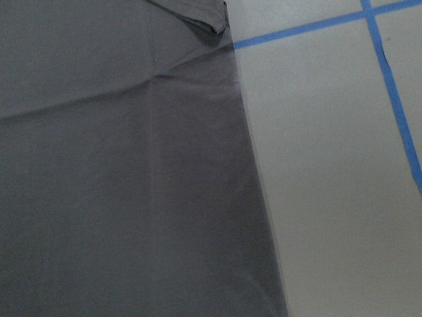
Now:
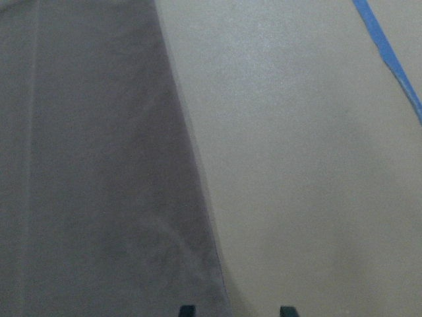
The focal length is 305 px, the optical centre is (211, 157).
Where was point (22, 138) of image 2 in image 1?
[148, 202]
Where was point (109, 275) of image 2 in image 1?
[213, 305]
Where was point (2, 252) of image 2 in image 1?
[142, 281]
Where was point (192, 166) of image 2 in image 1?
[269, 239]
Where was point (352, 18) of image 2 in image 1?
[393, 138]
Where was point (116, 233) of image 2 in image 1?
[218, 278]
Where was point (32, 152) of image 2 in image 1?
[156, 214]
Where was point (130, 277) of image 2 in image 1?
[228, 307]
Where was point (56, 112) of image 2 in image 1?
[171, 185]
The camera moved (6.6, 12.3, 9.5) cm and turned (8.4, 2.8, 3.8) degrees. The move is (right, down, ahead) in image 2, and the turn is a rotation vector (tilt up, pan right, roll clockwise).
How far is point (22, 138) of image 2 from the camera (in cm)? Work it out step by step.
Same point in image 1: (148, 202)
Lens distortion: small
Corrected for the turn = (148, 202) rotated by (-8.4, -2.8, -3.8) degrees = (135, 255)
Shift in y = 255 − 138 = 117 px
Pixels from centre = 255 − 157 = 98 px
Depth = (focal length × move down − pixels from centre × move ahead) ÷ shift = (305 × 12.3 − 98 × 9.5) ÷ 117 = (3751.5 − 931) ÷ 117 = 2820.5 ÷ 117 = 24.1 cm
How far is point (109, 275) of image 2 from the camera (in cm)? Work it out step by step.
Same point in image 1: (213, 305)
Lens distortion: small
Corrected for the turn = (213, 305) rotated by (-8.4, -2.8, -3.8) degrees = (210, 365)
Shift in x = 210 − 109 = 101 px
Pixels from centre = 210 − 211 = -1 px
Depth = (focal length × move right − pixels from centre × move ahead) ÷ shift = (305 × 6.6 − (-1) × 9.5) ÷ 101 = (2013 − (-9.5)) ÷ 101 = 2022.5 ÷ 101 = 20.0 cm
